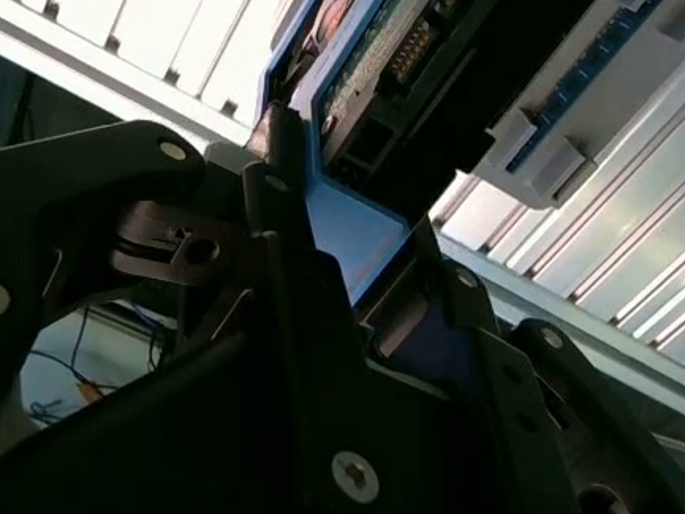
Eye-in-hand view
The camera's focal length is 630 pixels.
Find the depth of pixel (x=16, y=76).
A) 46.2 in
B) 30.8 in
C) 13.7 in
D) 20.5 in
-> A) 46.2 in
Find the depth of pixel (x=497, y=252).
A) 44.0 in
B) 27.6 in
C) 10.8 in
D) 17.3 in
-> D) 17.3 in
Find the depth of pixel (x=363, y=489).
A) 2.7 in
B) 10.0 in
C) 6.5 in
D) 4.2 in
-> A) 2.7 in
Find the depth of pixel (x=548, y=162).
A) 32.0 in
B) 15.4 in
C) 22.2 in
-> B) 15.4 in
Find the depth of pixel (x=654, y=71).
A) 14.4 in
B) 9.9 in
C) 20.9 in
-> A) 14.4 in
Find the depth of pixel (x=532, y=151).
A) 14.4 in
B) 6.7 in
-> A) 14.4 in
